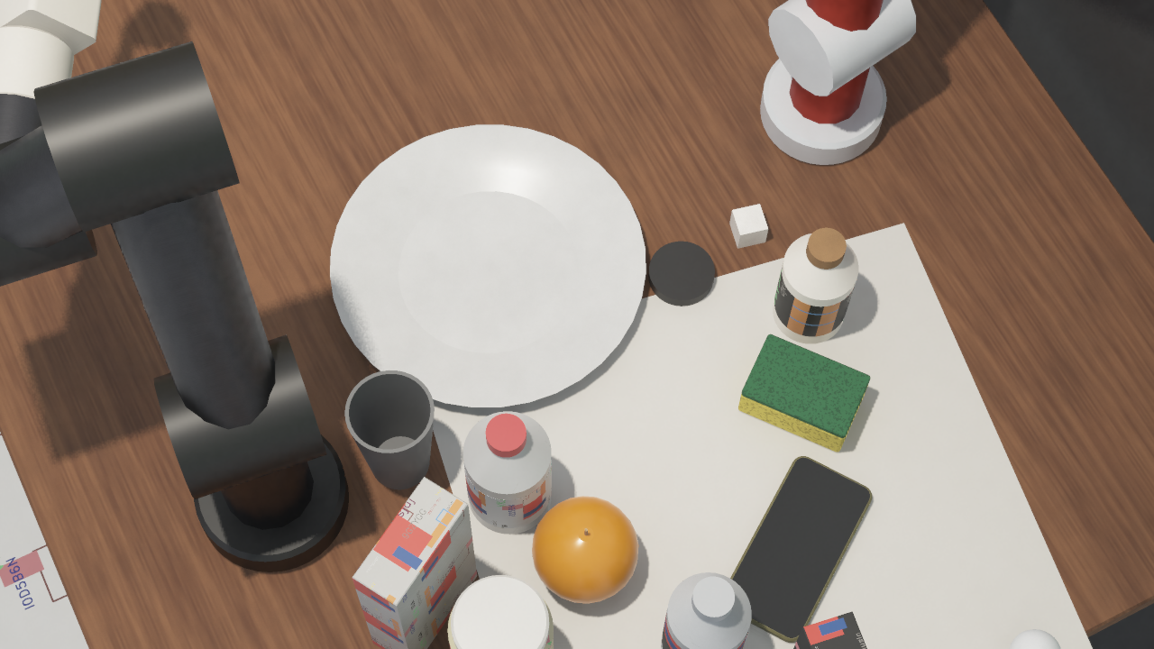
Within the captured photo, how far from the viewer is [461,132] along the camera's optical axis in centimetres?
165.3

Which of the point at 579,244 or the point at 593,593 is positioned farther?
the point at 579,244

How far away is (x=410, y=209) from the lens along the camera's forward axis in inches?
64.42

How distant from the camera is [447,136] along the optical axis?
1.652m

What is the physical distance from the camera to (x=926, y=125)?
1686 millimetres

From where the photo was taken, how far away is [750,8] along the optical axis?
1735mm

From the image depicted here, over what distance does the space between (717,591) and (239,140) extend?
609mm

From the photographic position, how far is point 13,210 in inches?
47.28

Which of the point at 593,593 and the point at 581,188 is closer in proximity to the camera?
the point at 593,593

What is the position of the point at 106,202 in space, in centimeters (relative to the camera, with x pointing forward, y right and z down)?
(113.6, -27.8, -7.2)

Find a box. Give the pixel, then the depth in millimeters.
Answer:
(417,570), 1333 millimeters

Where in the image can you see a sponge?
(803, 392)

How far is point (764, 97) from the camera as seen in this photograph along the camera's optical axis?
165.9 cm

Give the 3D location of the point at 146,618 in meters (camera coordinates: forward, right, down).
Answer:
(1.494, -0.335, 0.229)

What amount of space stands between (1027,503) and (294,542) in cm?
58.2

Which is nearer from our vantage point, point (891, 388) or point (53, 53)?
point (53, 53)

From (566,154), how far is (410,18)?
20.7cm

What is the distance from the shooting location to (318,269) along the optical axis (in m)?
1.621

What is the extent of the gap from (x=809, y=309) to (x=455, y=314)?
11.55 inches
